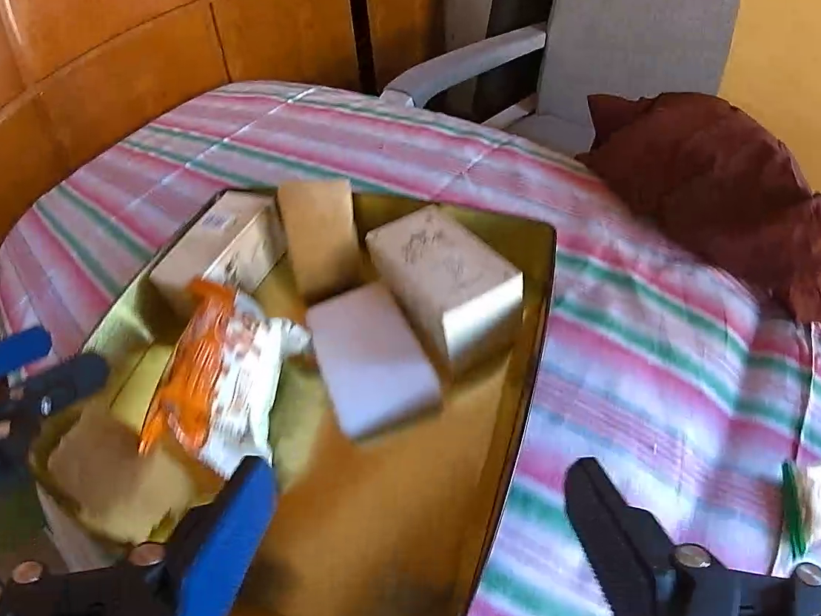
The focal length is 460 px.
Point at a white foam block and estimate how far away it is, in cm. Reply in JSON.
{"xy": [374, 364], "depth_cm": 25.4}
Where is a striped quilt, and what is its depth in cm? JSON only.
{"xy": [642, 352], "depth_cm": 27.3}
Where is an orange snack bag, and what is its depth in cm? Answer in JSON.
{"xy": [222, 388], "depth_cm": 21.5}
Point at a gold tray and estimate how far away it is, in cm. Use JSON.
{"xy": [389, 566], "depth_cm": 21.0}
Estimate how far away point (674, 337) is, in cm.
27.8
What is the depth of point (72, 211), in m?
0.472
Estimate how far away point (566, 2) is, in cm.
71.2
